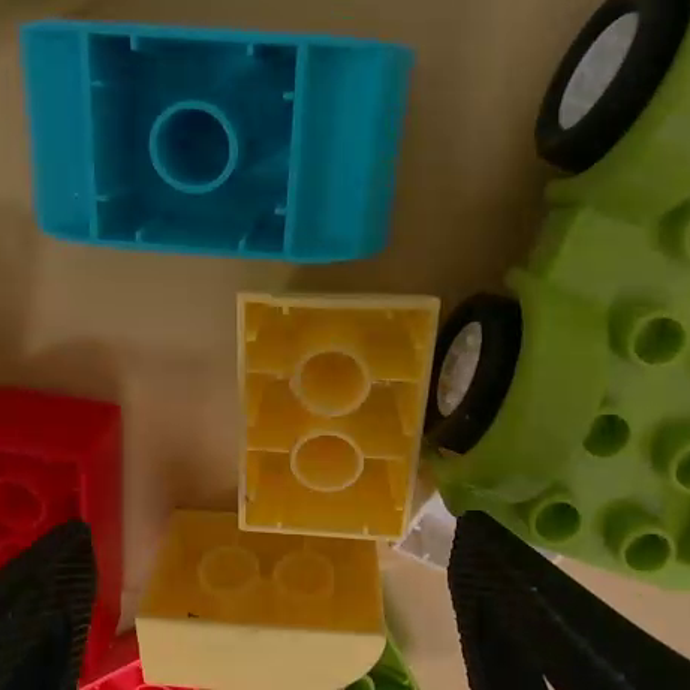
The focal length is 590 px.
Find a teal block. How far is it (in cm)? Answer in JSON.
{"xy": [216, 139], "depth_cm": 9.2}
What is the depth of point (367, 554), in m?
0.128
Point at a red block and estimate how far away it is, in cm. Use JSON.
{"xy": [27, 488], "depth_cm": 11.5}
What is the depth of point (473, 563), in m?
0.086
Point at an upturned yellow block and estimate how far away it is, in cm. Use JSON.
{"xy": [327, 418], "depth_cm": 10.5}
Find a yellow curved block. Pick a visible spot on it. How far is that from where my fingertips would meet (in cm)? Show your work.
Where the fingertips would meet: pixel (274, 548), depth ≈ 9.5 cm
Yellow curved block: pixel (262, 608), depth ≈ 11.7 cm
Forward = object depth - fingertip depth = 11.7 - 9.5 = 2.2 cm
Right of the fingertips ≈ -0.2 cm
Down from the fingertips ≈ 2.0 cm
Total distance = sqrt(forward^2 + right^2 + down^2) = sqrt(2.2^2 + (-0.2)^2 + 2.0^2) = 3.0 cm
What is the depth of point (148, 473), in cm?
13.8
